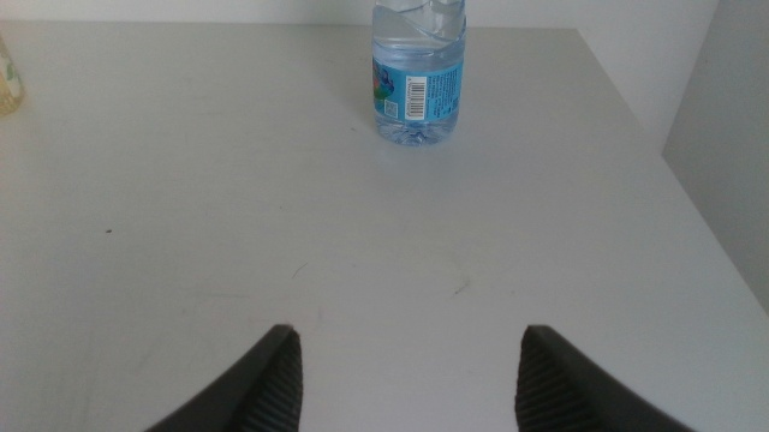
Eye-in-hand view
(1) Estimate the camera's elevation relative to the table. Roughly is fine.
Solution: 9 inches
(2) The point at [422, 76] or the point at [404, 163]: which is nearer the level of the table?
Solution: The point at [404, 163]
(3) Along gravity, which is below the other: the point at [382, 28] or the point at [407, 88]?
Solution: The point at [407, 88]
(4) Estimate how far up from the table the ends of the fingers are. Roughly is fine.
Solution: 5 inches
